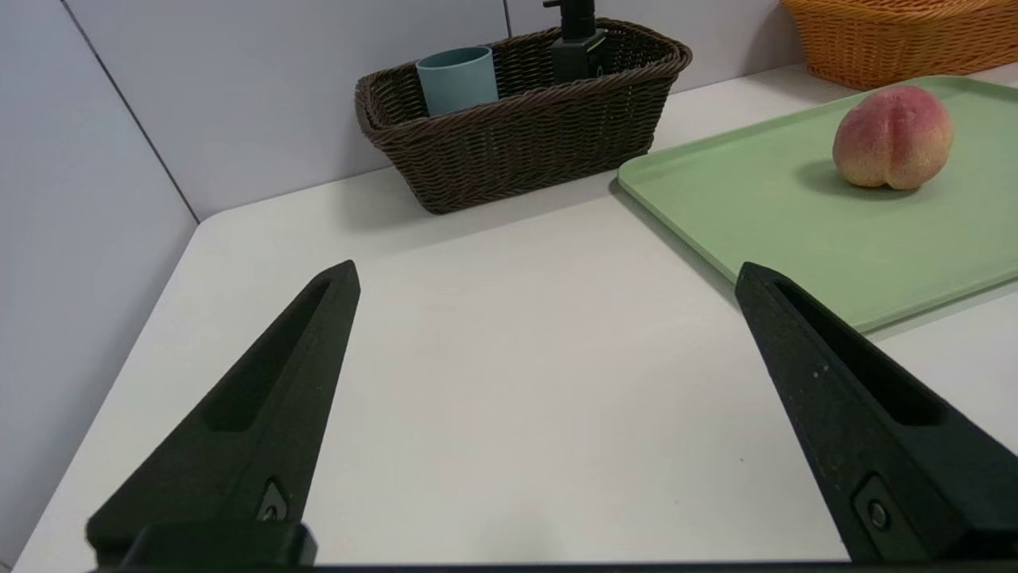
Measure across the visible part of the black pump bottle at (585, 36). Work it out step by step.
Real size ≈ 4.8 cm
Edge pixels: (555, 41), (605, 33)
Size in pixels = √((605 − 555)² + (41 − 33)²) = 51 px
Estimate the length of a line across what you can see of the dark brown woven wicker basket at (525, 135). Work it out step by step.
Real size ≈ 26.0 cm
Edge pixels: (379, 150), (677, 76)
Size in pixels = √((677 − 379)² + (150 − 76)²) = 307 px
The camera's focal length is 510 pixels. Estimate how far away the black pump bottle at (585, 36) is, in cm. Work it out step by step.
Distance = focal length × real size ÷ size in pixels = 510 × 4.8 ÷ 51 = 48.0 cm
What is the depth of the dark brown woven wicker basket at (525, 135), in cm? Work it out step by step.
Distance = focal length × real size ÷ size in pixels = 510 × 26.0 ÷ 307 = 43.2 cm
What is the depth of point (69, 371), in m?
0.362
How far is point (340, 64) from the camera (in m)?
0.548
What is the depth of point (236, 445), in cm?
7.0
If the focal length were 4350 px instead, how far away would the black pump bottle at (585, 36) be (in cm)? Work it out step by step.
Distance = focal length × real size ÷ size in pixels = 4350 × 4.8 ÷ 51 = 409.4 cm
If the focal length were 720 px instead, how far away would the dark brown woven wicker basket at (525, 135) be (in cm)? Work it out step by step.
Distance = focal length × real size ÷ size in pixels = 720 × 26.0 ÷ 307 = 61.0 cm
